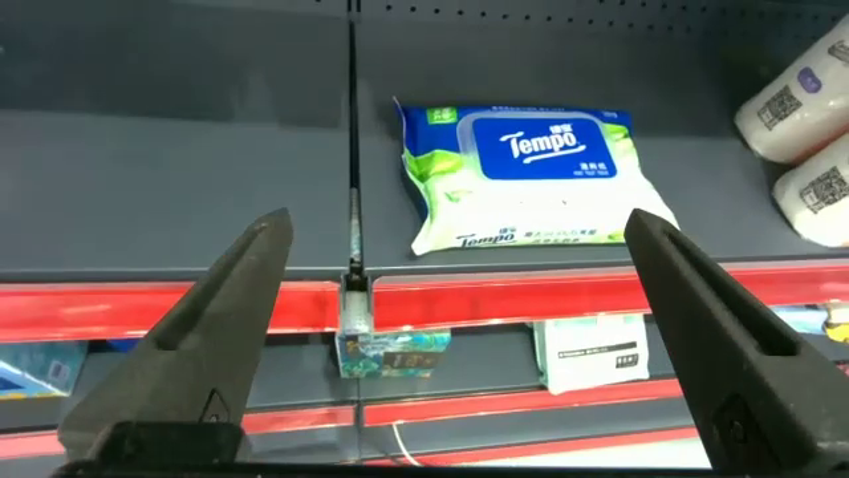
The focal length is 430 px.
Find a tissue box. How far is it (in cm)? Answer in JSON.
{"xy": [402, 353], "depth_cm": 54.4}
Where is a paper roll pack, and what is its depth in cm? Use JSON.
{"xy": [793, 117], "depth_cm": 37.0}
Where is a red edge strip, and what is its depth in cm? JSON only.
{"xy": [21, 445], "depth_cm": 56.8}
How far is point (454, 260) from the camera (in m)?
0.30
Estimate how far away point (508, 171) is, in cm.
28.5
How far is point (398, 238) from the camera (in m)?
0.31
